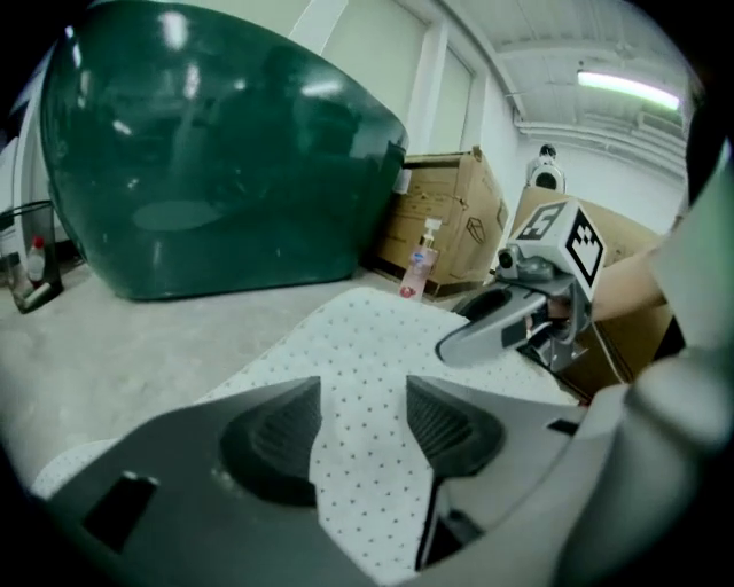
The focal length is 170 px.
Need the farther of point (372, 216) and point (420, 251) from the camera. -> point (372, 216)
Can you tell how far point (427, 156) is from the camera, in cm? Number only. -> 52.0
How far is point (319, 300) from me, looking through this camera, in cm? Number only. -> 41.8
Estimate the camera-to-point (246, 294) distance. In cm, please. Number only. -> 36.2
